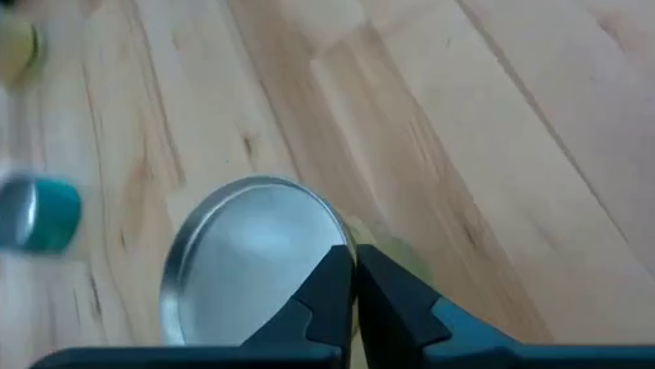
depth of the surface at (x=84, y=114)
A rough figure will do. Answer in a sentence.
=> Measured from the camera, the surface at (x=84, y=114) is 0.34 m away.
If you stretched a string from the surface at (x=0, y=289) straight to the surface at (x=84, y=114), how long would it be? A rough figure will do. Answer in a sentence.
=> The distance of the surface at (x=0, y=289) from the surface at (x=84, y=114) is about 0.16 m.
Which is nearer to the camera, would you say: the surface at (x=178, y=148) or the surface at (x=0, y=289)? Answer in a sentence.
=> Looking at the surface at (x=178, y=148) and the surface at (x=0, y=289), what sits nearer the lens is the surface at (x=178, y=148).
Could you estimate how far the surface at (x=429, y=81) is from the camera? A rough figure will do. Answer in a sentence.
=> The surface at (x=429, y=81) lies at roughly 0.22 m from the camera.
So how far away from us is the surface at (x=169, y=203) in this picture? A rough figure will do. Answer in a sentence.
=> The photo places the surface at (x=169, y=203) at a depth of 0.28 m.
